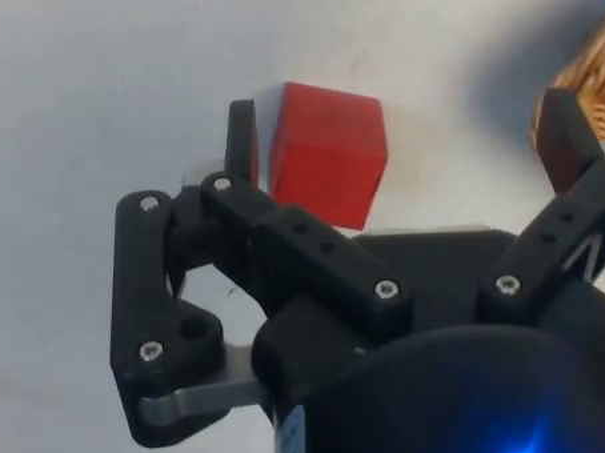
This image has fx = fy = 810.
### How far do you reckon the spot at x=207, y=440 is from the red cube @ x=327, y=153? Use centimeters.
I'd say 31.7 cm.

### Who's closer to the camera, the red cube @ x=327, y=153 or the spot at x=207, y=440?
Pretty sure it's the red cube @ x=327, y=153.

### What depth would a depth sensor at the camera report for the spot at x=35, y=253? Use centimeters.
It's roughly 48.2 cm from the lens.

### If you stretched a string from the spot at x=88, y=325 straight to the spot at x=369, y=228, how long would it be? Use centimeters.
Best guess: 19.5 cm.

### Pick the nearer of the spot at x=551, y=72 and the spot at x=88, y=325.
Looks like the spot at x=551, y=72.

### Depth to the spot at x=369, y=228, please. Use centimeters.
Depth: 47.0 cm.

